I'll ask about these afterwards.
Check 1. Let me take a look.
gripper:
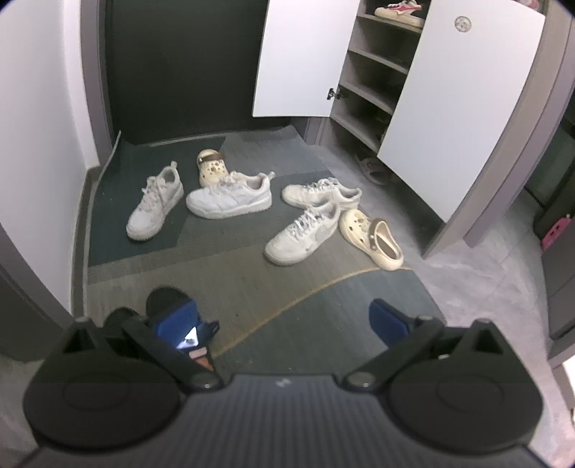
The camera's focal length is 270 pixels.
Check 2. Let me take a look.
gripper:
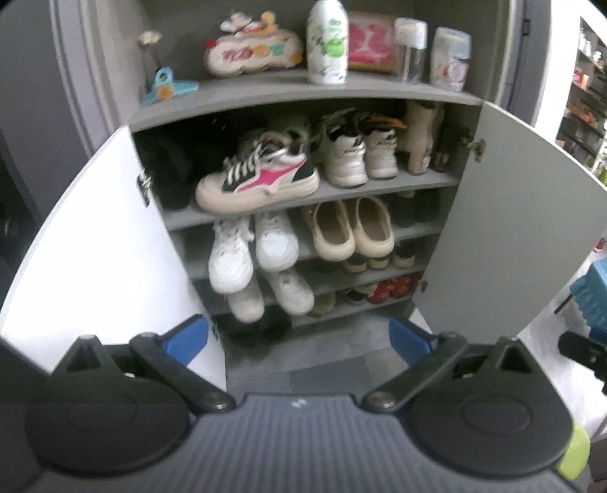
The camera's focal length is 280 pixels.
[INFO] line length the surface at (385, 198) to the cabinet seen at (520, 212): 0.381 meters
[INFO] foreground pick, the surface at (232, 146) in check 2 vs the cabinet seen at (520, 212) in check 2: the cabinet seen at (520, 212) in check 2
